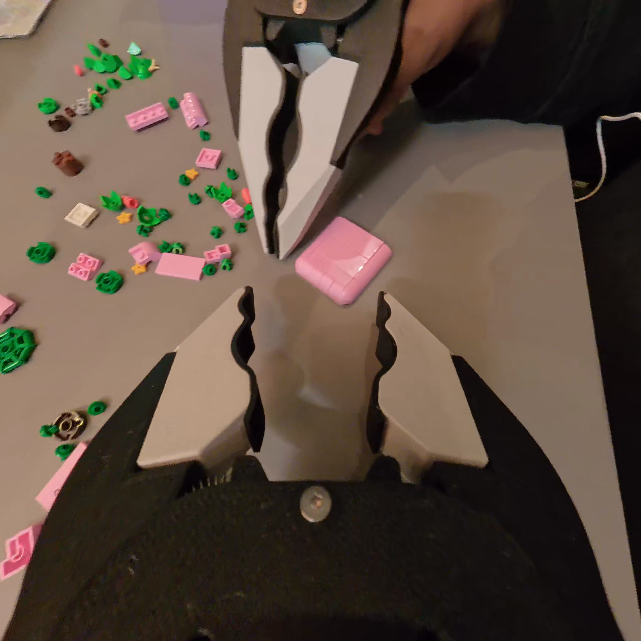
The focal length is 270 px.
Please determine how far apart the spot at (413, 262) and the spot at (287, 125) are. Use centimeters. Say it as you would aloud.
eleven centimetres
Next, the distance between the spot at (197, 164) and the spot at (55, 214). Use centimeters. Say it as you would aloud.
eleven centimetres
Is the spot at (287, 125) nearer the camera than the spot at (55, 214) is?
yes
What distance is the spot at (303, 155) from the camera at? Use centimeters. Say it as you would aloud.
fourteen centimetres
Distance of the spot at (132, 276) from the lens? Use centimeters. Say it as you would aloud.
nineteen centimetres
